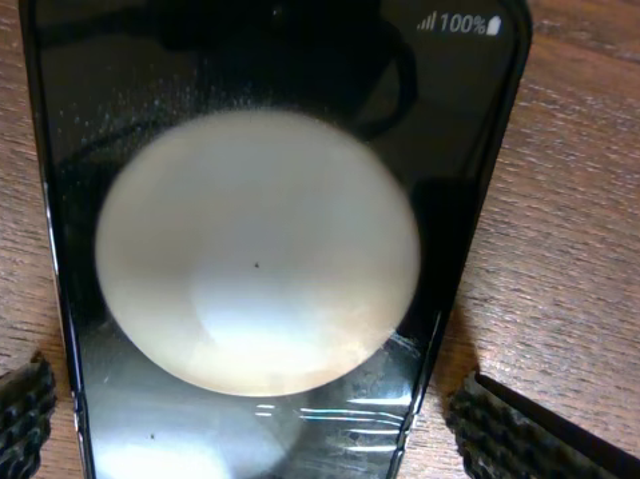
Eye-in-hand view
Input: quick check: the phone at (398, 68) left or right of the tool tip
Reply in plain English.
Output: Aligning the TCP with the phone at (398, 68) requires a shift to the right.
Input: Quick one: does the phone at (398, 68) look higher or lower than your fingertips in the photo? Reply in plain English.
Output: In the photo, the phone at (398, 68) appears higher than the fingertips.
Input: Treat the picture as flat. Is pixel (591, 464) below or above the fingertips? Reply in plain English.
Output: Pixel (591, 464) appears below the fingertips in the picture.
